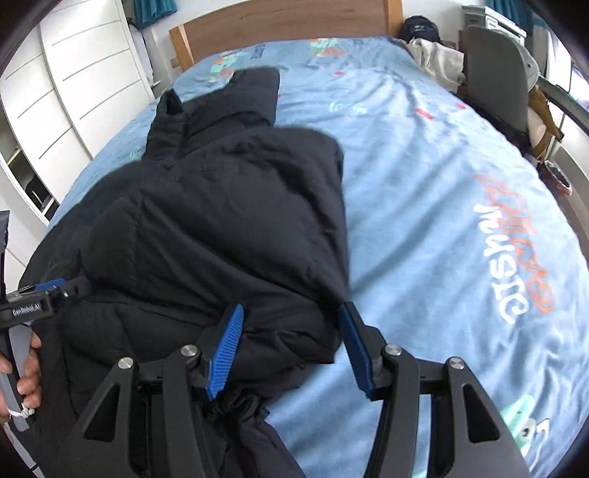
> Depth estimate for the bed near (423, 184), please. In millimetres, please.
235 millimetres.
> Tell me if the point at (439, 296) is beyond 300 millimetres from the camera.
No.
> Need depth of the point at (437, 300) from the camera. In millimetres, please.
157 millimetres.
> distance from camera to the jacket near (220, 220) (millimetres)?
129 millimetres.
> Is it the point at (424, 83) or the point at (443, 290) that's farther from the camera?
The point at (424, 83).
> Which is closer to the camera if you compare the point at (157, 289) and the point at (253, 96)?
The point at (157, 289).
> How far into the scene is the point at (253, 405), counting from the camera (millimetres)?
114 millimetres.
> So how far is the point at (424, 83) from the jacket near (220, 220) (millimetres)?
876 millimetres.
